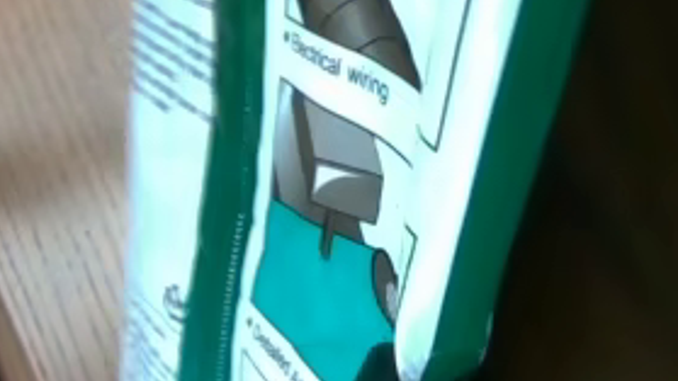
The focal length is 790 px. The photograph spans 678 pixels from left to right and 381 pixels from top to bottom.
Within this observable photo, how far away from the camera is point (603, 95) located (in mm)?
140

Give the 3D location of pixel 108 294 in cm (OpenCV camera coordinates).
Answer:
(-6.1, 2.7, 22.0)

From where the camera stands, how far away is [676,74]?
0.436 ft

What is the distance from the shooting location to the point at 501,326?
0.164 metres

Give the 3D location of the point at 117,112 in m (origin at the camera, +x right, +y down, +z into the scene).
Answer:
(-0.054, -0.020, 0.201)

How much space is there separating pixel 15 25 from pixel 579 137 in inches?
5.85

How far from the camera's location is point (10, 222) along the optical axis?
233 mm

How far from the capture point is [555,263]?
0.155 metres

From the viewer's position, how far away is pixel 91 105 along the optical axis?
0.205 m

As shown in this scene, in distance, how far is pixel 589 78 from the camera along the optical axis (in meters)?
0.141

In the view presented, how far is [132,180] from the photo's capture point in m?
0.189

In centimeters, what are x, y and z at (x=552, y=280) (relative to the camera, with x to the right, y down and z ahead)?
(4.3, 1.8, 15.6)

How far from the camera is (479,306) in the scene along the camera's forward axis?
3.29 inches
